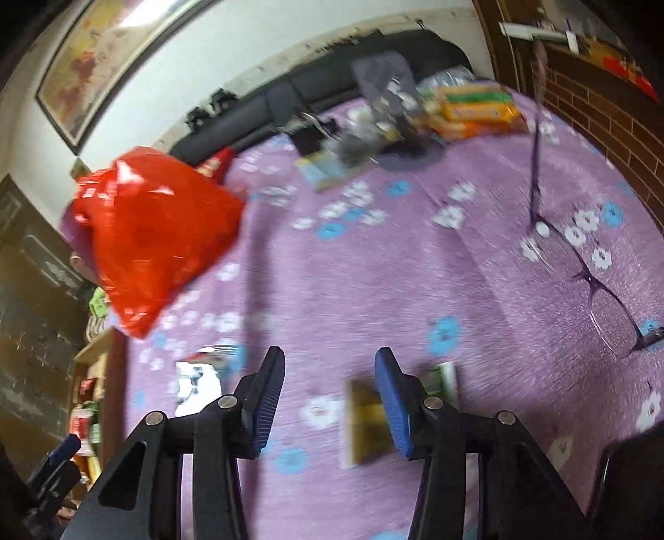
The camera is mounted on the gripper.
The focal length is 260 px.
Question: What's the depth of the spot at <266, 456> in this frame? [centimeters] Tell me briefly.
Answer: In camera coordinates, the spot at <266, 456> has a depth of 14.5 cm.

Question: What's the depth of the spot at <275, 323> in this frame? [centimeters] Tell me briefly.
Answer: In camera coordinates, the spot at <275, 323> has a depth of 20.6 cm.

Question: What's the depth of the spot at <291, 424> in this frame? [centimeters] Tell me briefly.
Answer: In camera coordinates, the spot at <291, 424> has a depth of 15.3 cm.

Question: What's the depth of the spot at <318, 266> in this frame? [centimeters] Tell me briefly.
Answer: In camera coordinates, the spot at <318, 266> has a depth of 21.7 cm.

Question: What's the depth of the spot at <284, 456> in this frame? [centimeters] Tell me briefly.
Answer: In camera coordinates, the spot at <284, 456> has a depth of 14.1 cm.

